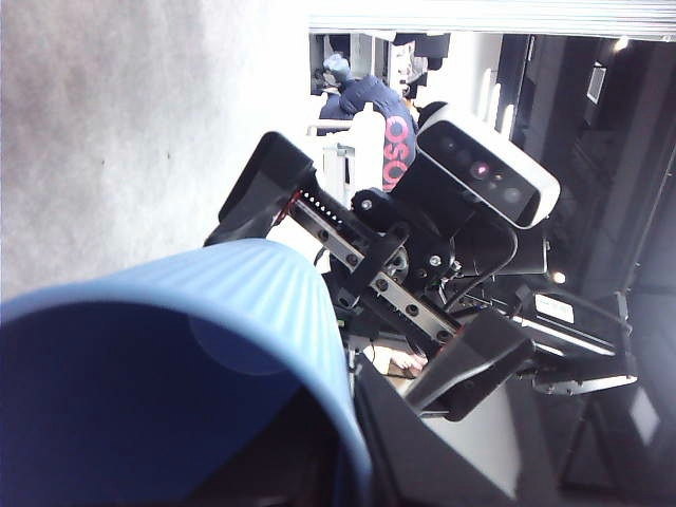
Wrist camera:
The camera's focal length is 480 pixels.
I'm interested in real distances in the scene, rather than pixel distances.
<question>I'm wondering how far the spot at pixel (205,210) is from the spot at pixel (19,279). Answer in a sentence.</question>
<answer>The spot at pixel (205,210) lies at a distance from the spot at pixel (19,279) of about 21.2 centimeters.</answer>
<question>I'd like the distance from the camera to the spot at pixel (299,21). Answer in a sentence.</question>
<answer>From the viewpoint of this photo, the spot at pixel (299,21) is 72.8 centimeters away.</answer>
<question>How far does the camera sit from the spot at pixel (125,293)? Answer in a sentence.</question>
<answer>The distance between the lens and the spot at pixel (125,293) is 7.1 centimeters.</answer>
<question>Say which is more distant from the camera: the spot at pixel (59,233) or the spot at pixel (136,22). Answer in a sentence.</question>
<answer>Of the pair the spot at pixel (59,233) and the spot at pixel (136,22), the one farther out is the spot at pixel (136,22).</answer>
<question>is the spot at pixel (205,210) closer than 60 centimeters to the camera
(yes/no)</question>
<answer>Yes.</answer>
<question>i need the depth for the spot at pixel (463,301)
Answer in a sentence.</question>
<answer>The z-distance from the camera to the spot at pixel (463,301) is 25.6 centimeters.</answer>
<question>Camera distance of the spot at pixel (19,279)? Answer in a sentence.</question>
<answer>Relative to the camera, the spot at pixel (19,279) sits at a depth of 22.3 centimeters.</answer>
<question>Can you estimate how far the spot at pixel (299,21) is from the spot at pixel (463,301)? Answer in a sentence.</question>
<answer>The spot at pixel (463,301) and the spot at pixel (299,21) sit about 61.8 centimeters from each other.</answer>
